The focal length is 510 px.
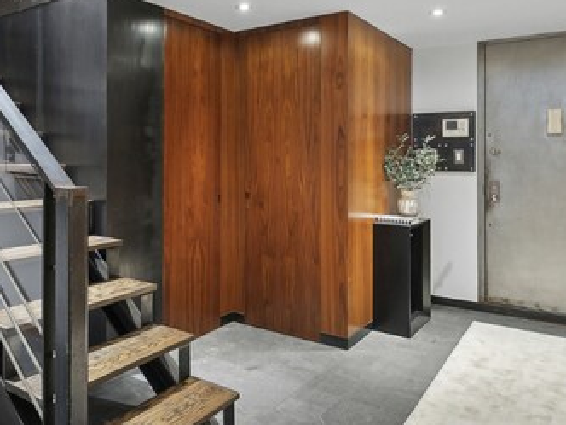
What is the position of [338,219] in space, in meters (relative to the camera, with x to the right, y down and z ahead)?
(0.37, 0.03, 3.75)

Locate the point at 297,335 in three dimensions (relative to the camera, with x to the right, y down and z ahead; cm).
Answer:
(8, 90, 395)

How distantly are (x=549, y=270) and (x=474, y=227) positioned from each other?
63 centimetres

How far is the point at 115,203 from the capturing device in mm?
2969

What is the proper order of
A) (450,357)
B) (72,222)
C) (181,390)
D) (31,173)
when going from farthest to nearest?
(450,357) → (181,390) → (31,173) → (72,222)

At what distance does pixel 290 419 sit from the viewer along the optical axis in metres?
2.72

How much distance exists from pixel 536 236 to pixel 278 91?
98.5 inches

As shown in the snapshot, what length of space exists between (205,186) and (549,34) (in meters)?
3.08

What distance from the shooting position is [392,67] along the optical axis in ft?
14.6

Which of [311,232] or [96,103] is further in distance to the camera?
[311,232]

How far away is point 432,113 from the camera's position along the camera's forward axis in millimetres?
4880

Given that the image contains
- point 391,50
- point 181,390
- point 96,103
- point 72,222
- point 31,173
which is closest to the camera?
point 72,222

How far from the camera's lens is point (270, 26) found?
12.6 feet

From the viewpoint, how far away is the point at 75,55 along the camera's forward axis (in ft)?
9.89

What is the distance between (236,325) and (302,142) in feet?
5.03

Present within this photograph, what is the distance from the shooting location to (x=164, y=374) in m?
2.52

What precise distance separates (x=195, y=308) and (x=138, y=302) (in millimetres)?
1145

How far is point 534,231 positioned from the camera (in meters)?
4.65

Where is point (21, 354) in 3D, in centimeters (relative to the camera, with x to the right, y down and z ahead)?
(-101, 54, 187)

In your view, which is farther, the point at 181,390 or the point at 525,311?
the point at 525,311

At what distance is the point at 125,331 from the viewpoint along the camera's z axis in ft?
8.58

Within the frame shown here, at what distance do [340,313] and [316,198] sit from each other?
821 millimetres

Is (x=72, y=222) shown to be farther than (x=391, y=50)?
No
